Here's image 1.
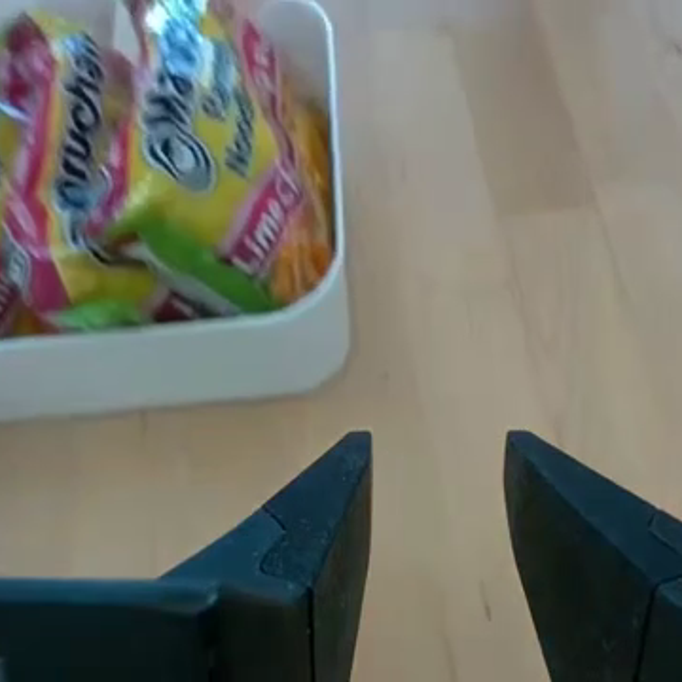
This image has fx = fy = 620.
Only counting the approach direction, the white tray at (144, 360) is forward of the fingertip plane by 92 mm.
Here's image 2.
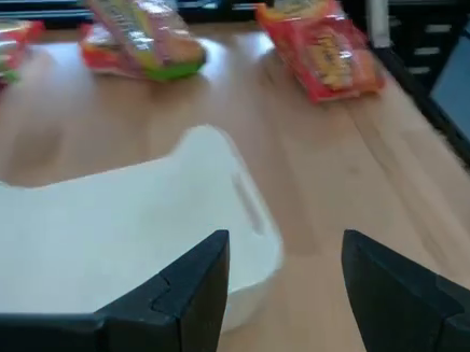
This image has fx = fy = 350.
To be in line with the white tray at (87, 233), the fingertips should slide 152 mm left.
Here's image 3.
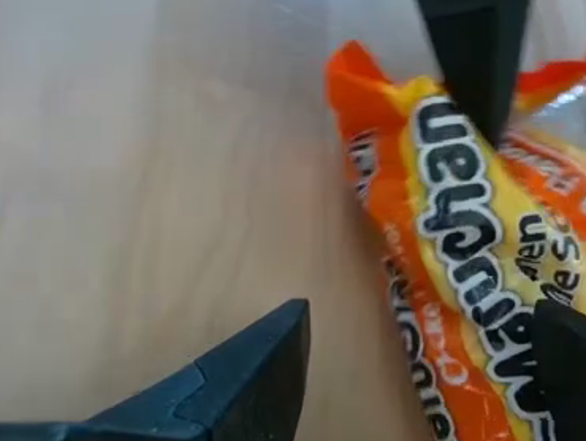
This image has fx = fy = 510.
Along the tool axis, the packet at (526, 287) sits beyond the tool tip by 9 mm.
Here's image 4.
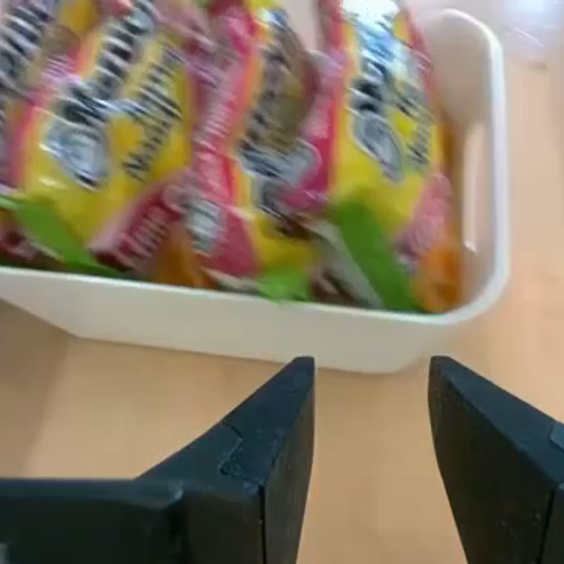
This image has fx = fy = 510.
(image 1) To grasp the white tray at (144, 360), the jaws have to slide left.
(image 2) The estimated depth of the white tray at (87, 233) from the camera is 299 mm.
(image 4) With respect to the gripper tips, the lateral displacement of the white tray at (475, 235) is 45 mm right.
